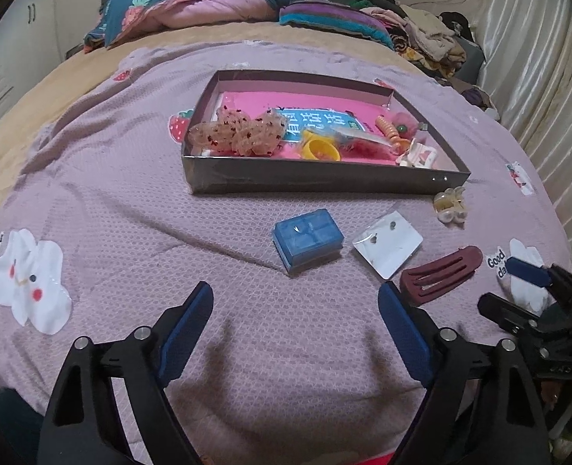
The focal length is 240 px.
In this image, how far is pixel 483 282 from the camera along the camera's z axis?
0.181 meters

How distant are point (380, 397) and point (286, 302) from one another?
95 mm

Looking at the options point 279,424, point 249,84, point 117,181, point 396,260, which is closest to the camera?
point 279,424

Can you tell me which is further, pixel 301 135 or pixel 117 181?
pixel 301 135

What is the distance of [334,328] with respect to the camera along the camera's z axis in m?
0.148

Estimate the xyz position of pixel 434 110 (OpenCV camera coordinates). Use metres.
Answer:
(0.314, -0.258, 0.387)

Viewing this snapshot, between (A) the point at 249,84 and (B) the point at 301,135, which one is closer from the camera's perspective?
(B) the point at 301,135

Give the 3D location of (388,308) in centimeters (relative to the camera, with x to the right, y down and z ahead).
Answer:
(4.8, 3.6, 10.1)

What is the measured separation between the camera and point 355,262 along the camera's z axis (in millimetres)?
176

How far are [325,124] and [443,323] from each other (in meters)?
0.258

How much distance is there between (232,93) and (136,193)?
22.3 centimetres

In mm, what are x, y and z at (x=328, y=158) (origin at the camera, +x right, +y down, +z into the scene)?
(42, -74, 228)

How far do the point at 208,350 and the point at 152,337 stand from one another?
7.2 centimetres

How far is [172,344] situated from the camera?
0.233ft

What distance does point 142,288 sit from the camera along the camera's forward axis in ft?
0.473

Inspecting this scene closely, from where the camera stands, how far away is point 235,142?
0.196 metres

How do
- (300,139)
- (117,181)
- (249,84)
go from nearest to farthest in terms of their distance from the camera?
1. (117,181)
2. (300,139)
3. (249,84)

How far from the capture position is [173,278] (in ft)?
0.499

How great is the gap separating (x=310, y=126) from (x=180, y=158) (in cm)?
15.8

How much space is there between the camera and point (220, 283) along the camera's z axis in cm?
15.6

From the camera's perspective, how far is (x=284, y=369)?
130mm

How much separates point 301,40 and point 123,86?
2.027 feet

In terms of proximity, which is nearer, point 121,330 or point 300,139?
point 121,330
